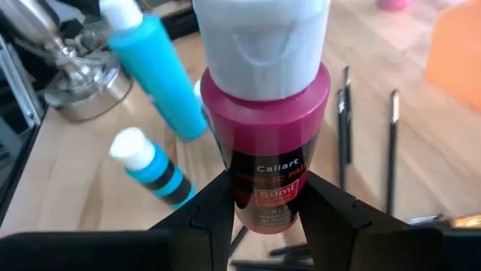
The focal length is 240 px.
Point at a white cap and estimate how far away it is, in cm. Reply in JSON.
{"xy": [132, 149], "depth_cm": 17.9}
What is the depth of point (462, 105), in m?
0.246
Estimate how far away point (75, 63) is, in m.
0.354
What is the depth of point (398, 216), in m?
0.200
